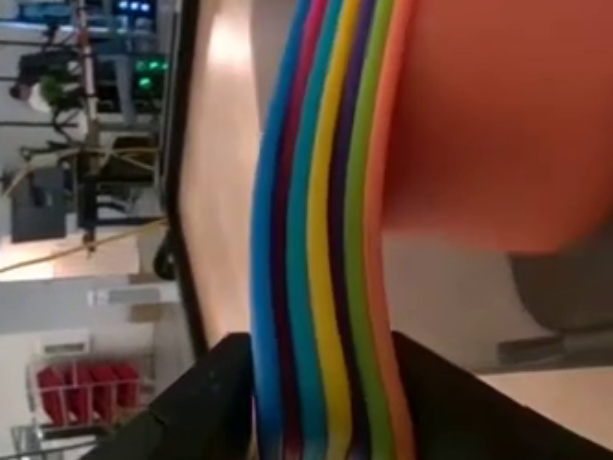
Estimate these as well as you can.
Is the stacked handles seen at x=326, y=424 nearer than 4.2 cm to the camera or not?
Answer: nope
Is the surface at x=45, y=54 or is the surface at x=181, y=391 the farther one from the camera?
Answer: surface at x=45, y=54
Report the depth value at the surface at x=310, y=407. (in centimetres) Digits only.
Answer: 8.4
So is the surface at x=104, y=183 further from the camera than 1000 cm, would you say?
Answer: nope
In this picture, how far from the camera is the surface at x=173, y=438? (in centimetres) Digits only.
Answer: 6.6
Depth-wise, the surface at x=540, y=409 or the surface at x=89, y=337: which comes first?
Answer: surface at x=540, y=409
